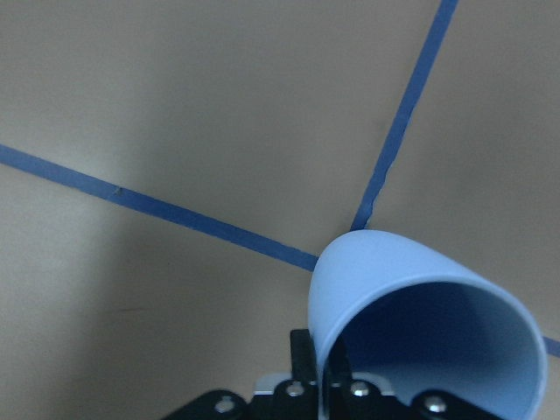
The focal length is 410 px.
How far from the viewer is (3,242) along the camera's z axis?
0.229 meters

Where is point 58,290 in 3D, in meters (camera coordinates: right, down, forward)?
(-0.129, 0.046, 0.234)

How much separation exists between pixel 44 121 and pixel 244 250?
13.3cm

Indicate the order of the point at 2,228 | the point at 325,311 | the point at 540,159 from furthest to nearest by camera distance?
the point at 540,159, the point at 2,228, the point at 325,311

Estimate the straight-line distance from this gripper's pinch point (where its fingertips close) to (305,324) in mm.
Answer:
90

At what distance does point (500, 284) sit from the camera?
0.851ft

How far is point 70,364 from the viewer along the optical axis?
23.8 cm

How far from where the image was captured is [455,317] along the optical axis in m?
0.204

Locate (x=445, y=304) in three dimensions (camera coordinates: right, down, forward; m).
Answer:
(0.085, 0.049, 0.211)

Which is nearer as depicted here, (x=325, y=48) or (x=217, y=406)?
(x=217, y=406)

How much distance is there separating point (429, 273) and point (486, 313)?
0.143ft

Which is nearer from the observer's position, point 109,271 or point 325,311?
point 325,311

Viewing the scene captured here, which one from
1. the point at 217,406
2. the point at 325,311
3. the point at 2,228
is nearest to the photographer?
the point at 217,406

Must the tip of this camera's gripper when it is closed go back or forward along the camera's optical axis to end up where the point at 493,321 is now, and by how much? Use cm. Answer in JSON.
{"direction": "forward", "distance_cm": 2.1}

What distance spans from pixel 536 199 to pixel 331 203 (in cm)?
13.3

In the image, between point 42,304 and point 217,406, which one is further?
point 42,304

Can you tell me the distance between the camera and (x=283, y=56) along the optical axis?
235mm

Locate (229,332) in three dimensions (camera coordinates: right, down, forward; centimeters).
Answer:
(-3.2, 7.3, 24.5)

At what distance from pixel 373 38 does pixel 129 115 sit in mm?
148

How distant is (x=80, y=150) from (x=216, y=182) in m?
0.077

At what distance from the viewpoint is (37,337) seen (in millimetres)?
235

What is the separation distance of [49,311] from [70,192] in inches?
2.77

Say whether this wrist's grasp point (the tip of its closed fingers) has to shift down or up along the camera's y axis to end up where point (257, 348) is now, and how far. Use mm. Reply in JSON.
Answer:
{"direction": "down", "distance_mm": 26}

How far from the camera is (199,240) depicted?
239 mm

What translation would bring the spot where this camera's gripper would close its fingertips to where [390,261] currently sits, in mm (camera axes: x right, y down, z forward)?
(36, -35, 20)

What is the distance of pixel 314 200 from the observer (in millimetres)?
243

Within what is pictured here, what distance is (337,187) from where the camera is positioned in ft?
0.801
